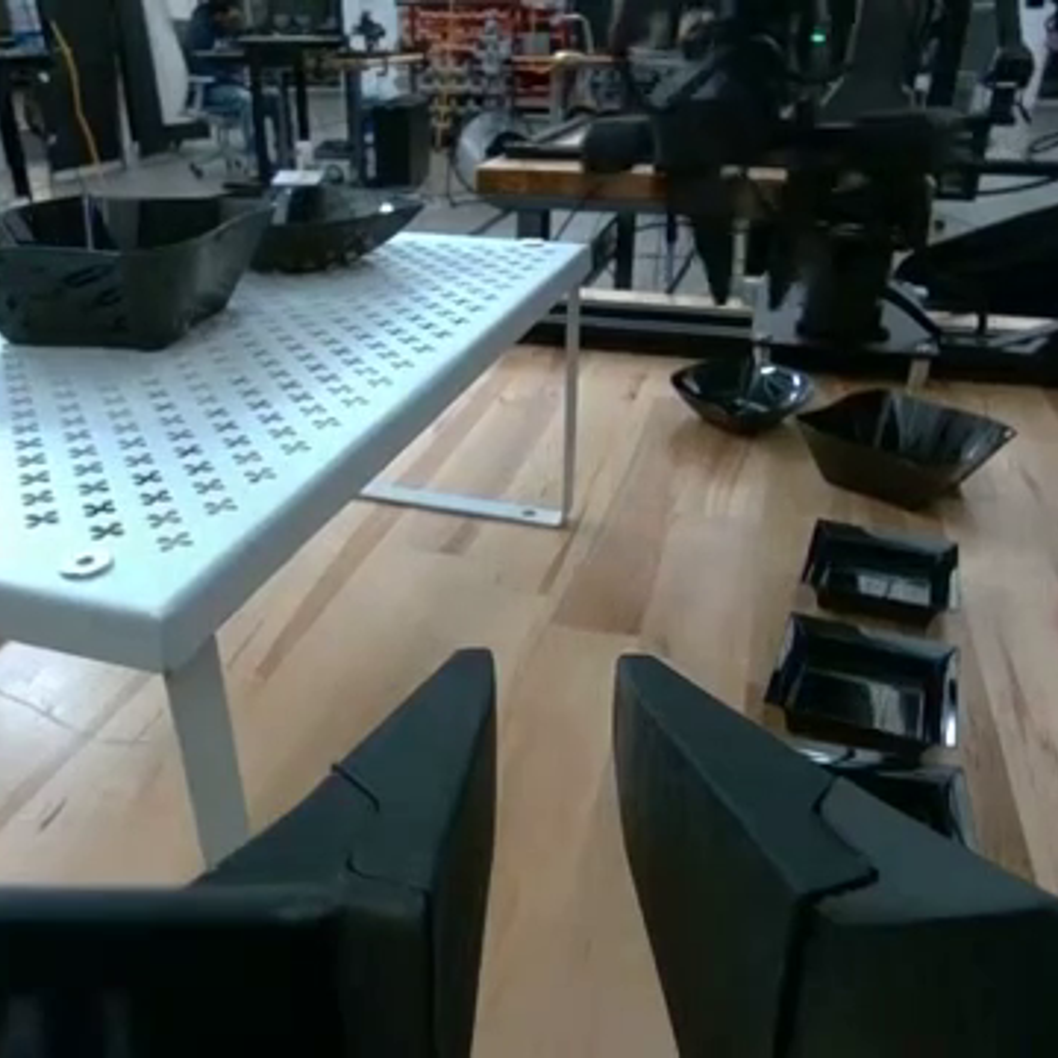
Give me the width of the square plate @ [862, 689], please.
around 6.3 centimetres

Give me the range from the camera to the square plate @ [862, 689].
around 35.6 centimetres

